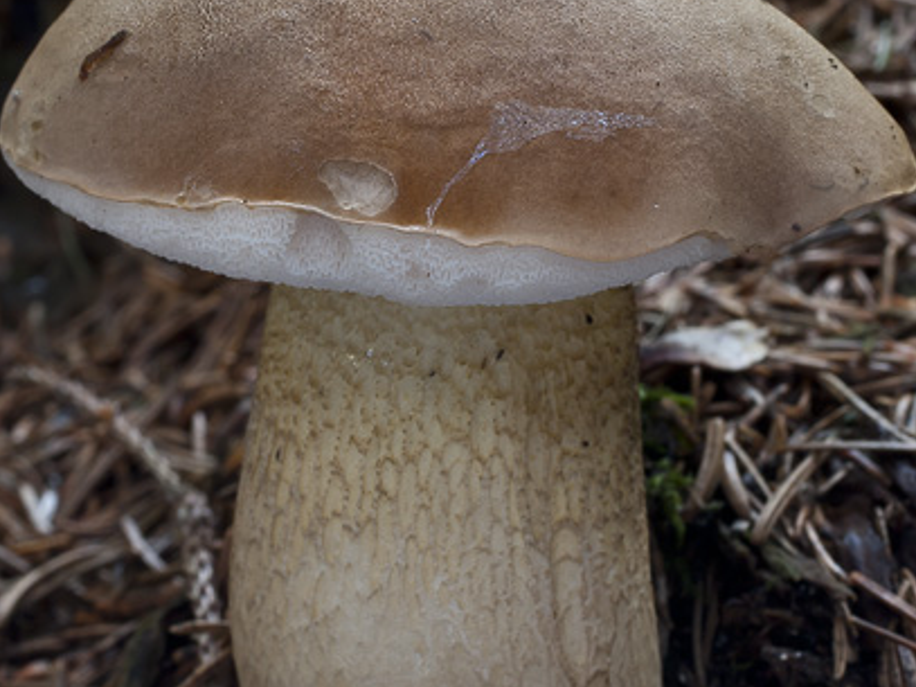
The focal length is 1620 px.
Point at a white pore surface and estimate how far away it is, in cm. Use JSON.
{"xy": [358, 251], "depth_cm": 17.6}
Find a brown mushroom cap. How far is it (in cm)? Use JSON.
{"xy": [433, 102], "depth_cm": 17.4}
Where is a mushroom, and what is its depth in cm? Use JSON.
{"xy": [439, 298], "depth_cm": 18.0}
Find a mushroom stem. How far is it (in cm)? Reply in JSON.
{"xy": [446, 566], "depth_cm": 21.1}
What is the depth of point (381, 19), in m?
0.18
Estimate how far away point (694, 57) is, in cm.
18.2
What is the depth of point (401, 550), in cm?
21.1
